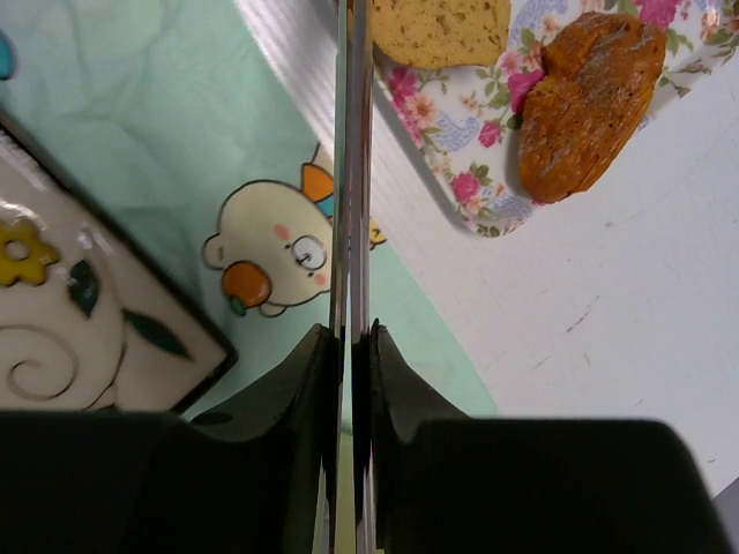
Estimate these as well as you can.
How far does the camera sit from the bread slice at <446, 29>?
19.8 cm
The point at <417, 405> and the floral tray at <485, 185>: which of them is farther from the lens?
The floral tray at <485, 185>
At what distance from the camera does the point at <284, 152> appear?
21.7 cm
